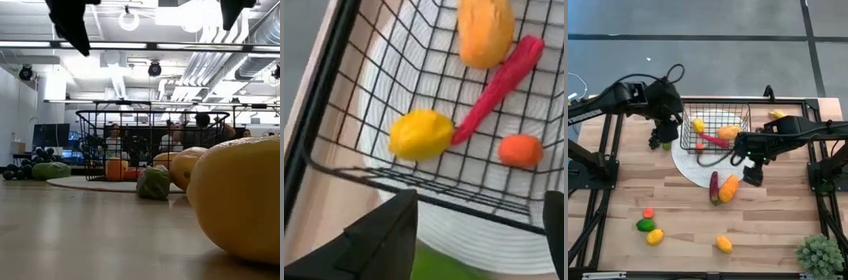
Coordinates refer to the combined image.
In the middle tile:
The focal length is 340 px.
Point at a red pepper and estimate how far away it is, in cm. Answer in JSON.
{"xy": [498, 85], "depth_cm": 34.4}
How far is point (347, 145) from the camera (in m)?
0.384
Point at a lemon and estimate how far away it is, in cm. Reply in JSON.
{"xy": [421, 134], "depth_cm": 33.8}
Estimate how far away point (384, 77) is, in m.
0.393
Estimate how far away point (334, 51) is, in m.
0.394
